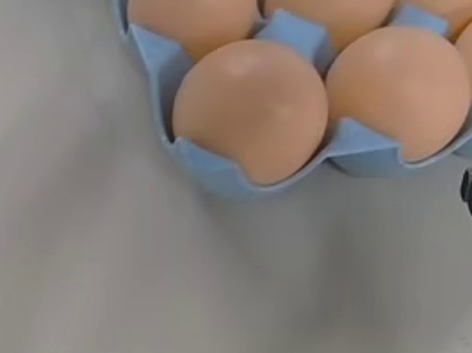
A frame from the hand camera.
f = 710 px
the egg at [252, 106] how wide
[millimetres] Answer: About 40 mm
